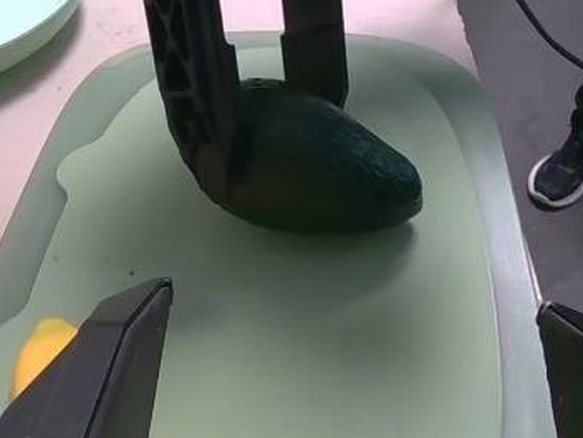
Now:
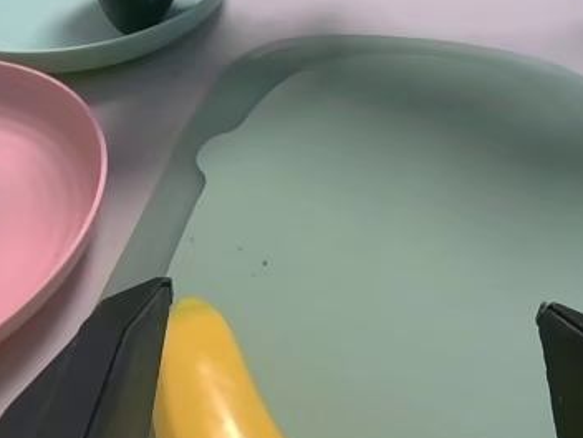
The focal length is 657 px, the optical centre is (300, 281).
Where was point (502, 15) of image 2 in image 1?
[360, 1]
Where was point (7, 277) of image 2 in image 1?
out of view
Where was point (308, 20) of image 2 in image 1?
hidden
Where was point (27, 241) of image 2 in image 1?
out of view
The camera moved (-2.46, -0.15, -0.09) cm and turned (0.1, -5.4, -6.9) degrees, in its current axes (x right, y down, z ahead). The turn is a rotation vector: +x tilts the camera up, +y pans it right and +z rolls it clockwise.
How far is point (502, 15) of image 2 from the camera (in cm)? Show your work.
Match in image 1: (360, 1)
Lens distortion: small
Without the rotation = (360, 1) rotated by (-0.1, 5.4, 6.9) degrees = (457, 11)
Disparity in x = 457 − 502 = -45 px
Pixels from centre = 457 − 300 = 157 px
Depth = (focal length × move right − pixels from centre × move ahead) / disparity = (657 × (-2.46) − 157 × (-0.09)) / (-45) = (-1616.22 − (-14.13)) / (-45) = -1602.09 / (-45) = 35.6 cm
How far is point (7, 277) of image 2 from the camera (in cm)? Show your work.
Match in image 1: out of view, so can't triangulate
Depth ≈ 23.9 cm
